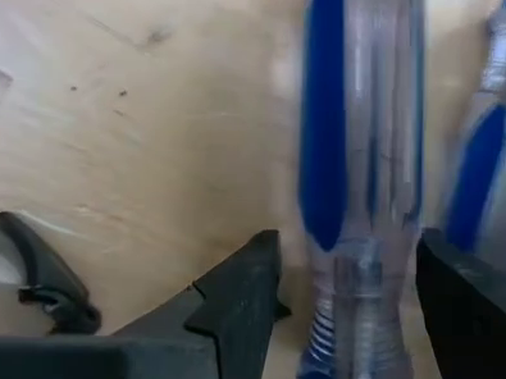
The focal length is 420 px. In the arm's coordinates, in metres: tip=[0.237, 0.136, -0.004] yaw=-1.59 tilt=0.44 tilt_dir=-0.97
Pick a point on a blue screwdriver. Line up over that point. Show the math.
Blue screwdriver: pixel (363, 164)
Where the gripper would land: (349, 252)
Gap right in the picture: about -0.004 m
Gap up in the picture: about 0.024 m
Picture right, in the arm's axes = (cos(yaw), sin(yaw)) = (cos(-1.59), sin(-1.59)) = (-0.019, -1.000)
Picture up, in the arm's axes = (-sin(yaw), cos(yaw)) = (1.000, -0.019)
Move = gap right * picture right + gap up * picture up = -0.004 * (-0.019, -1.000) + 0.024 * (1.000, -0.019) = (0.024, 0.004) m
New position = tip + move = (0.237, 0.136) + (0.024, 0.004) = (0.261, 0.140) m
Length of the move = sqrt(0.024^2 + 0.004^2) = 0.024 m
Already lined up (within 0.02 m)? 0.024 >= 0.02, so no
